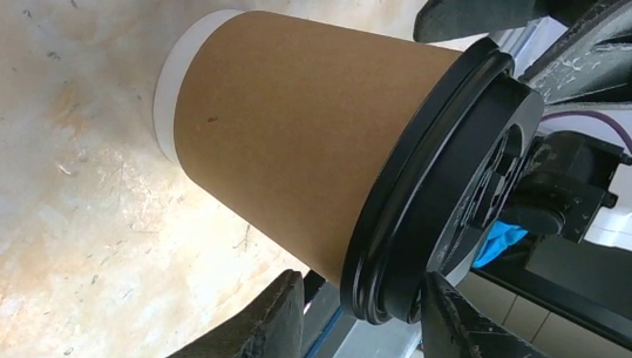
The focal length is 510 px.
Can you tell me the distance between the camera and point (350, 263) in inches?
4.97

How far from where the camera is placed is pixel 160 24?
160 mm

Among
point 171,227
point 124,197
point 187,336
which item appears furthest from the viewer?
point 187,336

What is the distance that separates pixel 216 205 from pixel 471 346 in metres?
0.155

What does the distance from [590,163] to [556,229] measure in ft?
0.199

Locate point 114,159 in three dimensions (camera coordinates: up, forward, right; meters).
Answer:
(0.006, 0.165, -0.063)

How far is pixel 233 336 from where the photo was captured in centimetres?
9.4

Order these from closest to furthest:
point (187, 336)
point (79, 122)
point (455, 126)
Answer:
point (455, 126) < point (79, 122) < point (187, 336)

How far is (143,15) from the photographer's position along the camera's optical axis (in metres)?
0.154

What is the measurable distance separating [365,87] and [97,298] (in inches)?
4.85

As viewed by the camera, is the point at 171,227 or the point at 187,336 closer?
the point at 171,227

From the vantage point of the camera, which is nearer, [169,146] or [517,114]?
[517,114]

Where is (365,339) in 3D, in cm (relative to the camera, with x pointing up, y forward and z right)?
(-17.3, 53.2, 5.3)

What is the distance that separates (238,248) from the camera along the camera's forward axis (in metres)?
0.251

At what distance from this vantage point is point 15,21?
12.6cm

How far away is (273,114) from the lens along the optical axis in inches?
5.54

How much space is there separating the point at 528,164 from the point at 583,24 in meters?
0.278

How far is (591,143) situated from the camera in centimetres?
41.1

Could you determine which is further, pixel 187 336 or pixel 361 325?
pixel 361 325

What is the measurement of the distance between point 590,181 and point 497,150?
31.6cm

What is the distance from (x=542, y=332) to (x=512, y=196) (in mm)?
4620

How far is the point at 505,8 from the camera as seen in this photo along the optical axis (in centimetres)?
21.8

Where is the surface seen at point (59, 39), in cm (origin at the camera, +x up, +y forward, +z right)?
(3.5, 13.6, -6.4)
